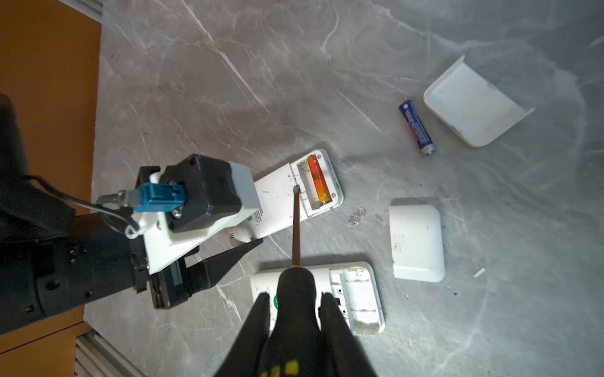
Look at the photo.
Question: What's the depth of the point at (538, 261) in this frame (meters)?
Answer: 0.136

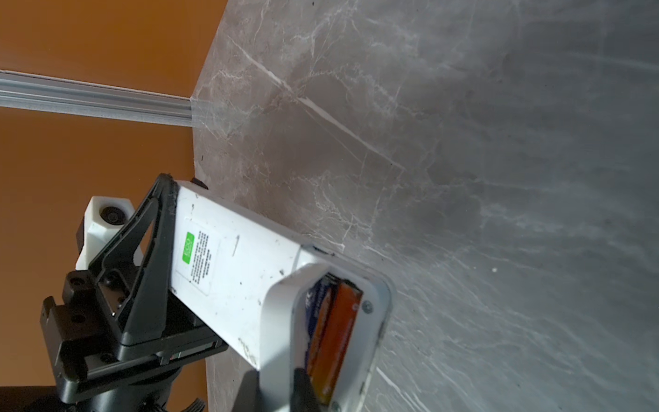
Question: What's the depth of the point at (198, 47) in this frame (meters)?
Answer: 0.501

